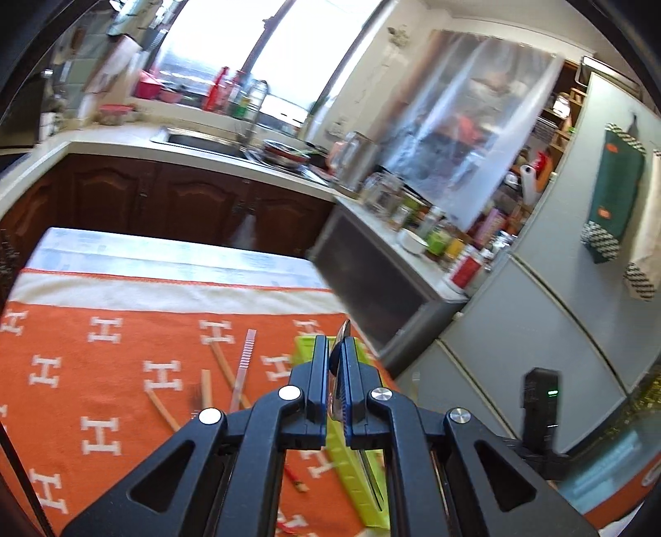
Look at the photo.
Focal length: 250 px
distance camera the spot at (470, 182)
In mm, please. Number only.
836

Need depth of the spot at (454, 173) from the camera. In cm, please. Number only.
97.4

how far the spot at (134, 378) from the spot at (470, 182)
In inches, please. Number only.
44.1

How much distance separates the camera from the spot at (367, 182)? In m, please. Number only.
1.041

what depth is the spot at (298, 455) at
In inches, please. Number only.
10.1

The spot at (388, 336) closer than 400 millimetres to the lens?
No

